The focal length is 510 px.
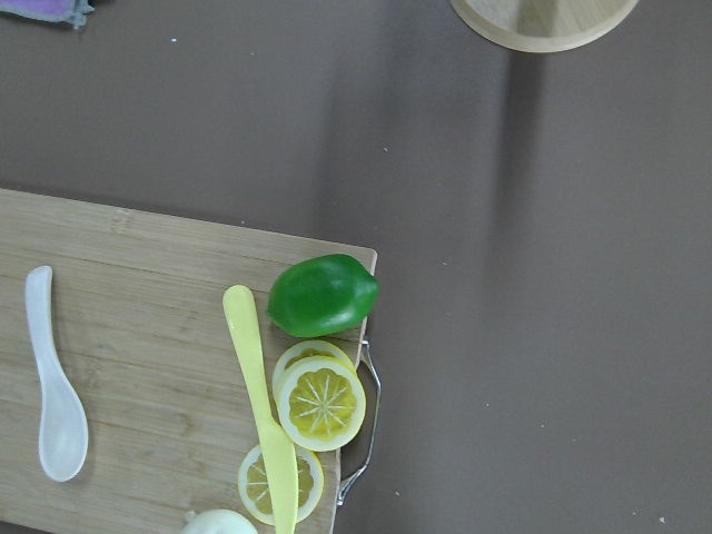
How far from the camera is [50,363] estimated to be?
356mm

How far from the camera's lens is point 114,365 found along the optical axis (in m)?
0.366

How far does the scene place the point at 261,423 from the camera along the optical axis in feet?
1.128

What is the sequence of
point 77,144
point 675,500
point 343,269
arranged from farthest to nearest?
point 77,144 → point 675,500 → point 343,269

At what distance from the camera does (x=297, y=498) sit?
343 mm

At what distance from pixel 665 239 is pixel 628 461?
152 mm

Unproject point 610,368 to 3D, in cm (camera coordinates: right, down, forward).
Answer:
(17.1, 7.0, 34.9)

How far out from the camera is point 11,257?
14.85 inches

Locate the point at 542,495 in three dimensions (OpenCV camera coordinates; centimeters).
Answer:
(12.6, 15.7, 34.9)

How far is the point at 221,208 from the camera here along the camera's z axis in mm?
379

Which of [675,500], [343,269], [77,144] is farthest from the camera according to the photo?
[77,144]

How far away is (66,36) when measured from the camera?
39.8 cm

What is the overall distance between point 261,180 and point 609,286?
0.836 ft

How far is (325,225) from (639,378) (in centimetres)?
23.9

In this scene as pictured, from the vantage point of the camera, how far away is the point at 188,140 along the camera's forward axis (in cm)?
38.4

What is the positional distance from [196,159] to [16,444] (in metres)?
0.245

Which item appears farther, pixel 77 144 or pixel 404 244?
pixel 77 144

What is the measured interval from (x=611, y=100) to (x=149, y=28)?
1.124 ft

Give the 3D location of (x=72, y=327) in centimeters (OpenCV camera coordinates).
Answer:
(-20.5, 4.5, 37.0)

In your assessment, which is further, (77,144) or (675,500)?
(77,144)

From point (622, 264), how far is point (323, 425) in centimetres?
22.9

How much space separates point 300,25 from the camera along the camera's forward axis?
14.95 inches

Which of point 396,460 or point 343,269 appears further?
point 396,460
